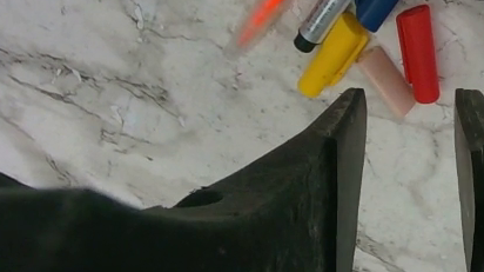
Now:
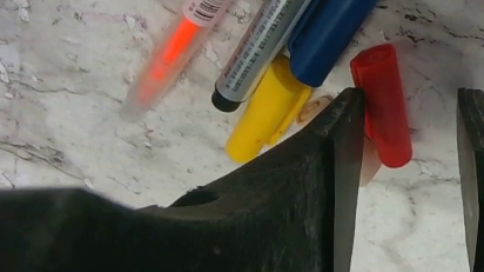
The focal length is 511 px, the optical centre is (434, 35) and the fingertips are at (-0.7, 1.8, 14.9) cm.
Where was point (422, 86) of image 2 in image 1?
[449, 40]
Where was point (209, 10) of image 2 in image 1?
out of view
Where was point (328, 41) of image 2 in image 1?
out of view
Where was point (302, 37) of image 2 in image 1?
out of view
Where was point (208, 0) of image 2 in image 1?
out of view
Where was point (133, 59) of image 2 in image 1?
[238, 12]
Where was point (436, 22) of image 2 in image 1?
out of view
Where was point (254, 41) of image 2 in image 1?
out of view
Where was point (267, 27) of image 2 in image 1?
out of view
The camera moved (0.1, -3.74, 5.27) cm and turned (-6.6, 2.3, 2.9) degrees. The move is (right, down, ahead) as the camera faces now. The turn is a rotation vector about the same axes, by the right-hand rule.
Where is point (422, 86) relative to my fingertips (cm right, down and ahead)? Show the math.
Match in image 1: (449, 40)
Lens distortion: small
Corrected for the turn = (449, 40) rotated by (6.6, -2.3, -2.9) degrees = (427, -19)
Shift in y = -19 - 86 = -105 px
Pixels from centre = -19 - 35 = -54 px
Depth = (focal length · move down - pixels from centre · move ahead) / shift = (511 · (-3.74) - (-54) · 5.27) / (-105) = (-1911.14 - (-284.58)) / (-105) = -1626.56 / (-105) = 15.5 cm
Right of the camera = (x - centre x) · depth / focal length = (422 - 434) · 15.5 / 511 = -0.4 cm
Down from the camera = (y - centre y) · depth / focal length = (86 - 35) · 15.5 / 511 = 1.5 cm
From the fingertips = (right, down, depth) - fingertips = (-0.4, 1.5, 15.5) - (-0.7, 1.8, 14.9) = (0.3, -0.3, 0.6) cm
Between the fingers? maybe
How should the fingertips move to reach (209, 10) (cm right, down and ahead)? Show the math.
Match in image 1: out of view, so can't triangulate
Depth ≈ 13.4 cm
Right of the camera = (x - centre x) · depth / focal length = (209 - 434) · 13.4 / 511 = -5.9 cm
Down from the camera = (y - centre y) · depth / focal length = (10 - 35) · 13.4 / 511 = -0.7 cm
From the fingertips = (right, down, depth) - fingertips = (-5.9, -0.7, 13.4) - (-0.7, 1.8, 14.9) = (-5.2, -2.5, -1.5) cm
Between the fingers? no
